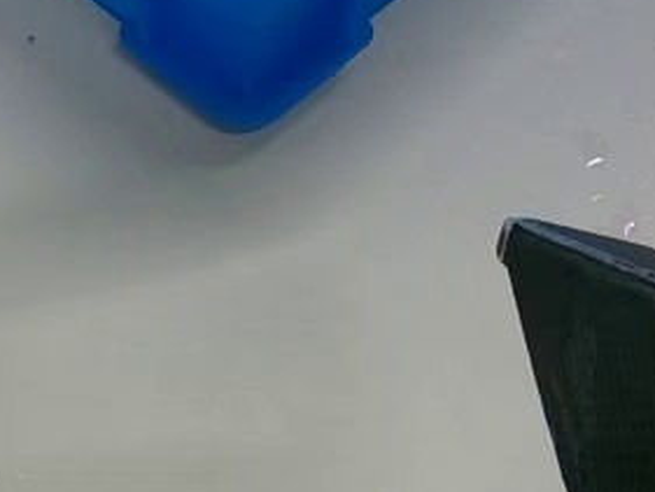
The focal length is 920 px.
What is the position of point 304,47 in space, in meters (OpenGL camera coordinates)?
(-0.007, 0.048, -0.222)

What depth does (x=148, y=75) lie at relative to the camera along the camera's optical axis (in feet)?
0.791

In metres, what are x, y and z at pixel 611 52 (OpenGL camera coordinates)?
(0.075, 0.053, -0.258)

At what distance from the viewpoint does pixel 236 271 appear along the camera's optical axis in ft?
0.695

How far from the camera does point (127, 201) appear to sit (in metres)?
0.221

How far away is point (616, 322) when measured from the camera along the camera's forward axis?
0.278 ft

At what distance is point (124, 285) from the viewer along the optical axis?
208 millimetres

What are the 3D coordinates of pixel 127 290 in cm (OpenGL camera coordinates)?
(-4.7, -1.0, -20.7)

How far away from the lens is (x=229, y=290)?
0.685 ft

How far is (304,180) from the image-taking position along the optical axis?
226 mm

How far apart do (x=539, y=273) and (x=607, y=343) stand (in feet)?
0.046

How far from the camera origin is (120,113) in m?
0.234

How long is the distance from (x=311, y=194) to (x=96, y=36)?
0.079 m

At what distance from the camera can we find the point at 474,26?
25.8cm
